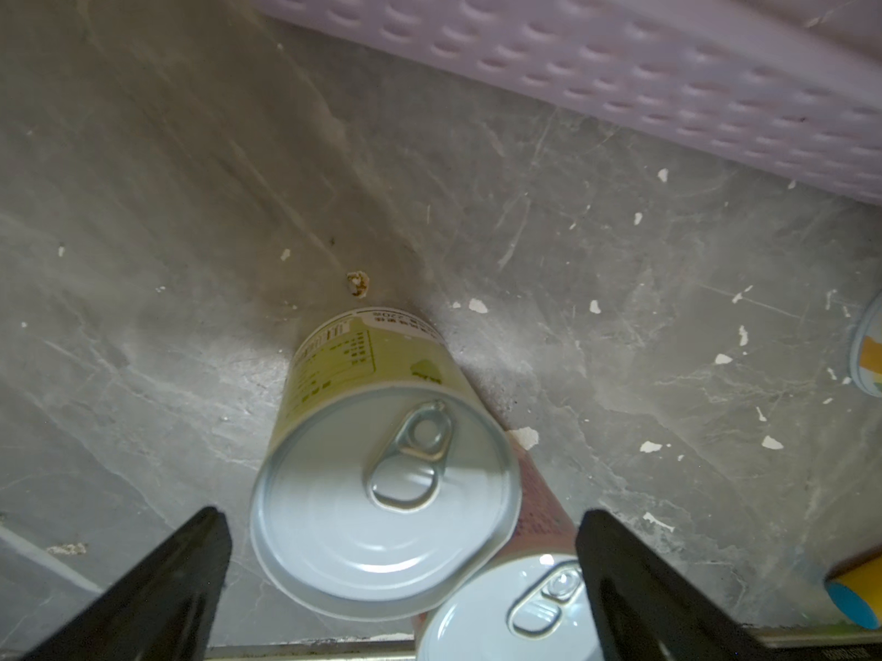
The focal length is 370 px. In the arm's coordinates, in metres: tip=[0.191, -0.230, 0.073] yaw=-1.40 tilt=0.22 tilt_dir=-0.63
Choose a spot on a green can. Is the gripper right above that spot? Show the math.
Green can: pixel (380, 451)
Going straight down, the gripper lands at: (392, 503)
Error right in the picture ≈ -0.003 m
Error up in the picture ≈ 0.016 m
Picture right, in the arm's axes = (cos(yaw), sin(yaw)) = (cos(-1.40), sin(-1.40)) = (0.170, -0.985)
Picture up, in the arm's axes = (-sin(yaw), cos(yaw)) = (0.985, 0.170)
Move = error right × picture right + error up × picture up = -0.003 × (0.170, -0.985) + 0.016 × (0.985, 0.170) = (0.015, 0.006) m
Target = tip + move = (0.191, -0.230) + (0.015, 0.006) = (0.206, -0.224) m
Distance to move = √(0.015² + 0.006²) = 0.016 m
Lined up (within 0.02 m)? 0.016 < 0.02, so yes
